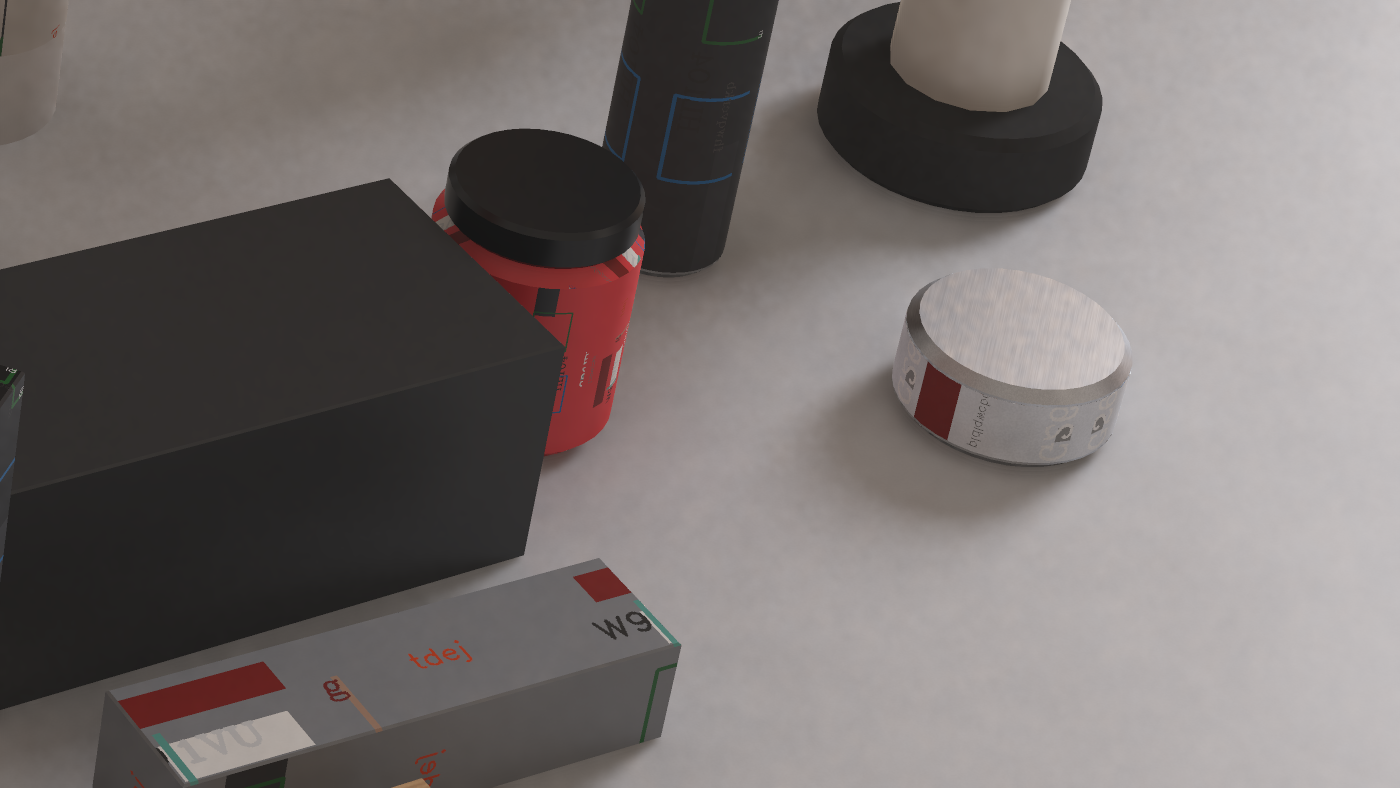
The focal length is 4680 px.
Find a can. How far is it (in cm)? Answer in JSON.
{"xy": [1011, 367], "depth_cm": 169.3}
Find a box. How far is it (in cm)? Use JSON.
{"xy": [409, 696], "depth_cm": 146.9}
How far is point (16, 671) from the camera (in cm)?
148.4
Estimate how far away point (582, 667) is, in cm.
149.6
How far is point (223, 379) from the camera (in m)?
1.50
